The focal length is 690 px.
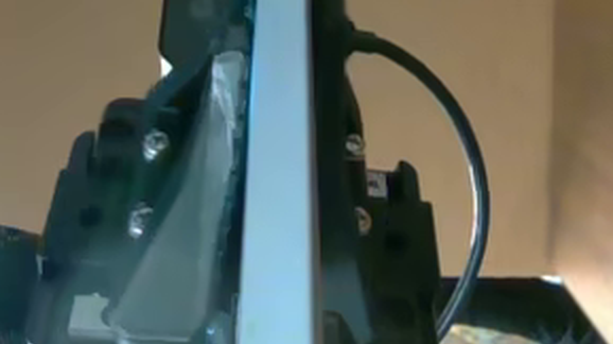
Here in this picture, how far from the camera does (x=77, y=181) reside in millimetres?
192

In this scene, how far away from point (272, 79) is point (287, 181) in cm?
1.7

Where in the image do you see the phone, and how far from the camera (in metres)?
[287,119], 0.088 metres

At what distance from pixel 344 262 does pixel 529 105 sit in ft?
2.23

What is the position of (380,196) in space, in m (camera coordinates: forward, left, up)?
(0.201, -0.021, -0.007)

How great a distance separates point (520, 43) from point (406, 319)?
0.64 metres

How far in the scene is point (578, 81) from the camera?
68.9cm

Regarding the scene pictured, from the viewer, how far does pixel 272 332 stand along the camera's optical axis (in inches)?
2.81

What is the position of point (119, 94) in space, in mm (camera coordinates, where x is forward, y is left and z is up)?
(805, 222, 92)

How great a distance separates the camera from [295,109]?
0.09m

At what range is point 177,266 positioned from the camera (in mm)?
144

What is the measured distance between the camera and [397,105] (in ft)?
2.55

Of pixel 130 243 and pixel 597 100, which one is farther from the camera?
pixel 597 100

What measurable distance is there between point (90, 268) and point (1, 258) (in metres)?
0.08

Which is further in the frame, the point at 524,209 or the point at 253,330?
the point at 524,209

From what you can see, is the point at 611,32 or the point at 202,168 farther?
the point at 611,32

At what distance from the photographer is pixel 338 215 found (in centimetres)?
13.4

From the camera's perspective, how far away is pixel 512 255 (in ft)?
2.72
